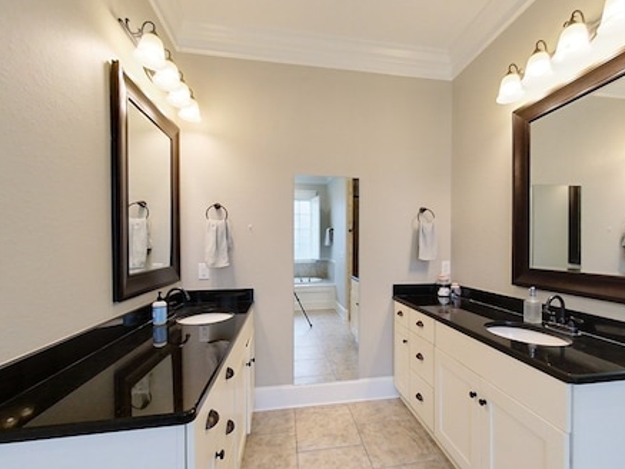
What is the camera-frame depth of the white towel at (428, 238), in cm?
261.7
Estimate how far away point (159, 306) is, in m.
1.752
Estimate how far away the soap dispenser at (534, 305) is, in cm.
175.1
